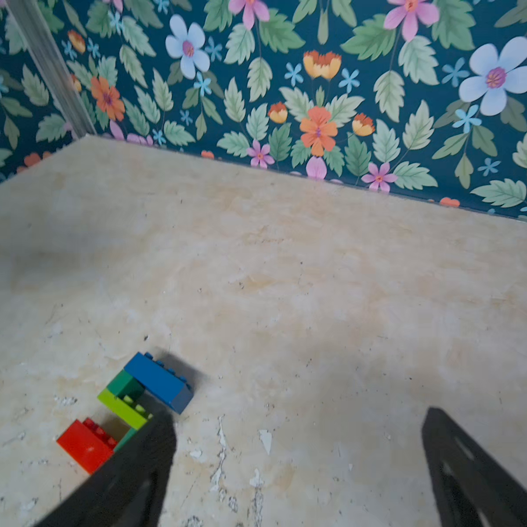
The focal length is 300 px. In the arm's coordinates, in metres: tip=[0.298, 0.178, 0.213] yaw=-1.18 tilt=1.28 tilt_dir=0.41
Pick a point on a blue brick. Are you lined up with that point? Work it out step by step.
Blue brick: at (167, 387)
Going straight down, the gripper lands at: (301, 524)
Gap right in the image ≈ -0.124 m
Gap up in the image ≈ 0.088 m
Image right, in the arm's axes = (cos(yaw), sin(yaw)) = (cos(-1.18), sin(-1.18)) = (0.381, -0.925)
Image up, in the arm's axes = (-sin(yaw), cos(yaw)) = (0.925, 0.381)
Move = gap right * image right + gap up * image up = -0.124 * (0.381, -0.925) + 0.088 * (0.925, 0.381) = (0.034, 0.148) m
Goal = tip + move = (0.298, 0.178) + (0.034, 0.148) = (0.332, 0.326) m
Distance to move = sqrt(0.034^2 + 0.148^2) = 0.152 m
Lined up (within 0.02 m)? 0.152 >= 0.02, so no
